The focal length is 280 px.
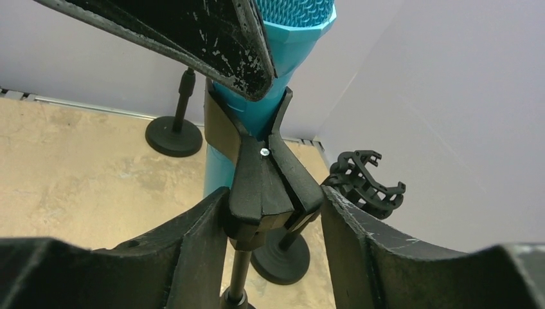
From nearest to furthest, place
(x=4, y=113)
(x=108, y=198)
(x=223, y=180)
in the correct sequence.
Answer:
1. (x=223, y=180)
2. (x=108, y=198)
3. (x=4, y=113)

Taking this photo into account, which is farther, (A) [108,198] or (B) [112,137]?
(B) [112,137]

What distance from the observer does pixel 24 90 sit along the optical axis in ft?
1.73

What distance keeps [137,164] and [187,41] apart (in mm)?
455

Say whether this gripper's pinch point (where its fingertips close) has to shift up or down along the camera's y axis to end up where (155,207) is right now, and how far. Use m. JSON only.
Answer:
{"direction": "down", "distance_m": 0.051}

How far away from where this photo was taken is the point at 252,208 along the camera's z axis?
107 millimetres

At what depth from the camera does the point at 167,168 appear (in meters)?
0.50

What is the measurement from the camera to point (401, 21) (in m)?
0.60

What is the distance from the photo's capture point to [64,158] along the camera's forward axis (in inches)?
17.13

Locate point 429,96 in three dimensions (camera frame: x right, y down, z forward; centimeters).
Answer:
(28.5, -11.5, 52.0)

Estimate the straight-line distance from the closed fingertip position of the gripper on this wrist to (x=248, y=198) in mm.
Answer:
42

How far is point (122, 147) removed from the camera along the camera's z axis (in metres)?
0.49

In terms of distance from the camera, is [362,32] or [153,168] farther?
[362,32]

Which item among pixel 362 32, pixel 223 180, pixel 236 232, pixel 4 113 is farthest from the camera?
pixel 362 32

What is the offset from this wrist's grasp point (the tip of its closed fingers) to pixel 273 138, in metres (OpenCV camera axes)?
(0.000, -0.035, -0.022)

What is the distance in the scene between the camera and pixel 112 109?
0.59 metres

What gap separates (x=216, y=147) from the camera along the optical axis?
150 mm

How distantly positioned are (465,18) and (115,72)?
656mm

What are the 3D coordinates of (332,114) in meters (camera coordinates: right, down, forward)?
(0.152, -0.120, 0.772)

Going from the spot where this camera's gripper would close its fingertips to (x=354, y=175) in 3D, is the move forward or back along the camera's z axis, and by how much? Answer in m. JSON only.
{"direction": "forward", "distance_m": 0.228}

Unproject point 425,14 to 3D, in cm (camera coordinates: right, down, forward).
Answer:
(29.3, -28.4, 54.5)

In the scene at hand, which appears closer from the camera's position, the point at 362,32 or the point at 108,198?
the point at 108,198

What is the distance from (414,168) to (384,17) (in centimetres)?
34.0

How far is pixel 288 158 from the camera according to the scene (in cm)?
12.2

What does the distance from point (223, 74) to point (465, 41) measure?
53.9 cm

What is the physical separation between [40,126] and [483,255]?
1.970 ft

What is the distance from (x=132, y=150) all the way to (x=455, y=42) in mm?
607
